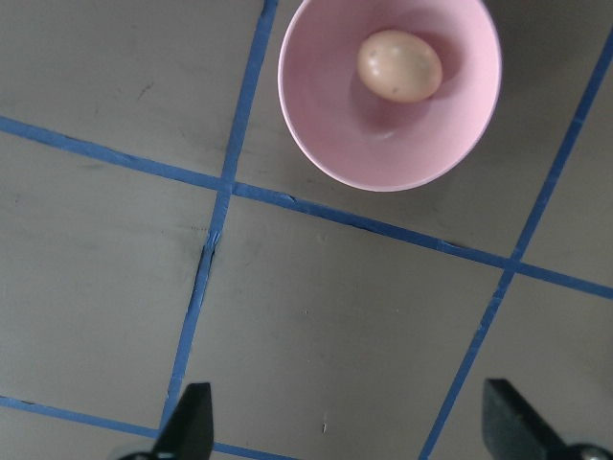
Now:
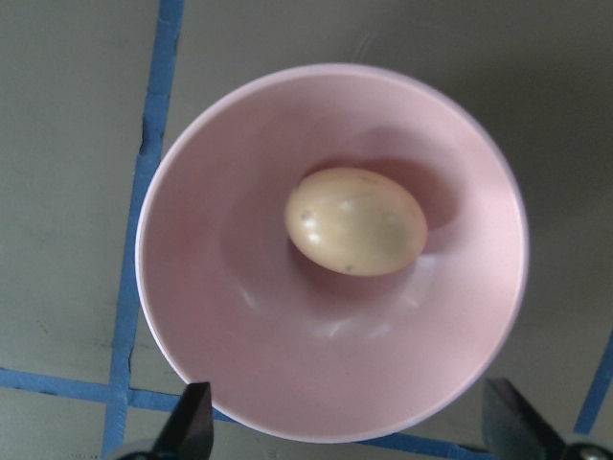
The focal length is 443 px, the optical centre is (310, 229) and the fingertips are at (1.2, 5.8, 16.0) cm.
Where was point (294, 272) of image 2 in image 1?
[352, 106]
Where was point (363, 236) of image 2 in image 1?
[405, 68]
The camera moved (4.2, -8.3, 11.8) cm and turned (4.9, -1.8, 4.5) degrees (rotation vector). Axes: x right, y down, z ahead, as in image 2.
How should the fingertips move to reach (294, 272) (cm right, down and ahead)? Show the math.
Same point in image 1: (352, 106)
Lens distortion: small
Without the rotation = (352, 106) rotated by (-4.9, 1.8, -4.5) degrees = (357, 142)
Shift in y = 142 - 272 = -130 px
Pixels from centre = 142 - 229 = -87 px
Depth = (focal length * move down - pixels from centre * move ahead) / shift = (443 * (-8.3) - (-87) * 11.8) / (-130) = (-3676.9 - (-1026.6)) / (-130) = -2650.3 / (-130) = 20.4 cm
Right of the camera = (x - centre x) * depth / focal length = (294 - 310) * 20.4 / 443 = -0.7 cm
Down from the camera = (y - centre y) * depth / focal length = (272 - 229) * 20.4 / 443 = 2.0 cm
Offset = (right, down, depth) - fingertips = (-0.7, 2.0, 20.4) - (1.2, 5.8, 16.0) = (-1.9, -3.8, 4.4) cm
Between the fingers? no
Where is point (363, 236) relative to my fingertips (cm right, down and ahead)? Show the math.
Same point in image 1: (405, 68)
Lens distortion: small
Without the rotation = (405, 68) rotated by (-4.9, 1.8, -4.5) degrees = (406, 101)
Shift in y = 101 - 236 = -135 px
Pixels from centre = 101 - 229 = -128 px
Depth = (focal length * move down - pixels from centre * move ahead) / shift = (443 * (-8.3) - (-128) * 11.8) / (-135) = (-3676.9 - (-1510.4)) / (-135) = -2166.5 / (-135) = 16.0 cm
Right of the camera = (x - centre x) * depth / focal length = (363 - 310) * 16.0 / 443 = 1.9 cm
Down from the camera = (y - centre y) * depth / focal length = (236 - 229) * 16.0 / 443 = 0.3 cm
Offset = (right, down, depth) - fingertips = (1.9, 0.3, 16.0) - (1.2, 5.8, 16.0) = (0.7, -5.5, 0.0) cm
Between the fingers? no
